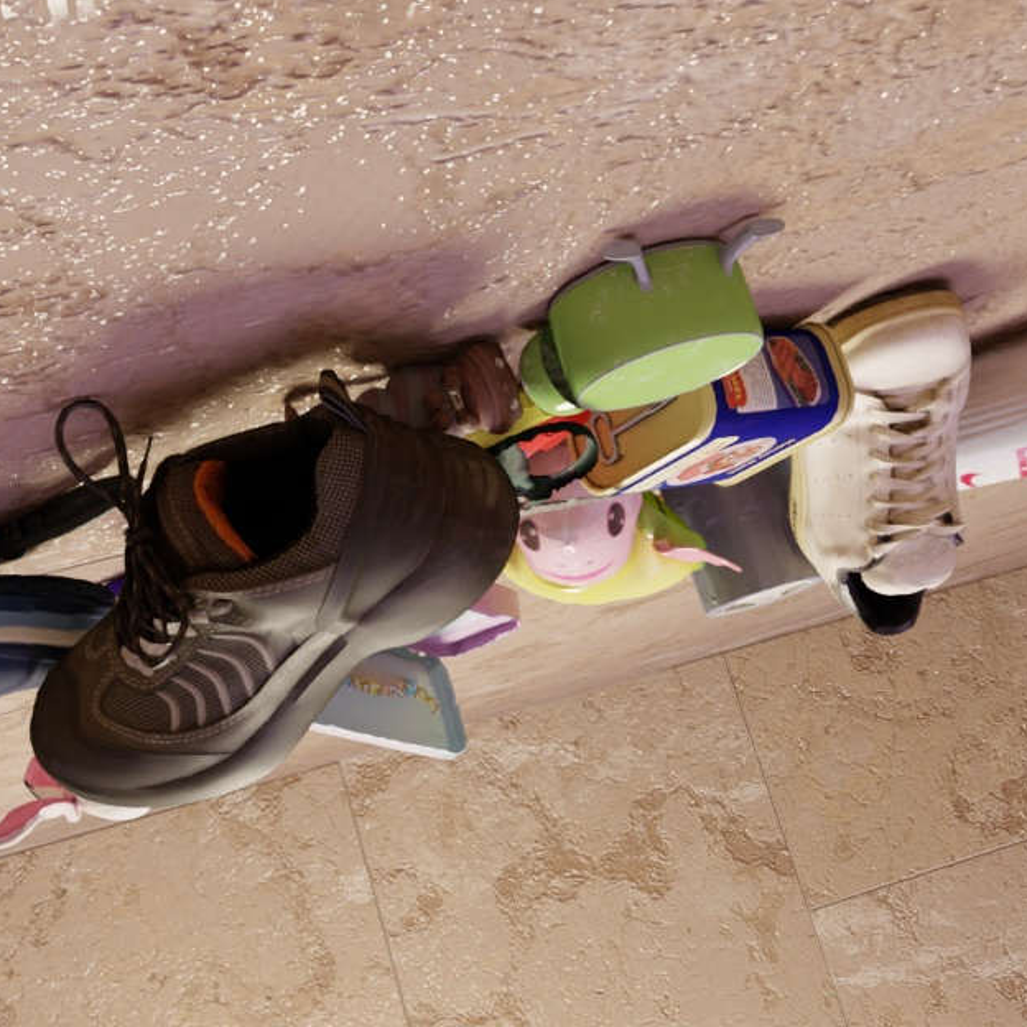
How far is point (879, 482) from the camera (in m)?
0.771
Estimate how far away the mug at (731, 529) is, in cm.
97.8
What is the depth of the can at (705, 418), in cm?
75.1
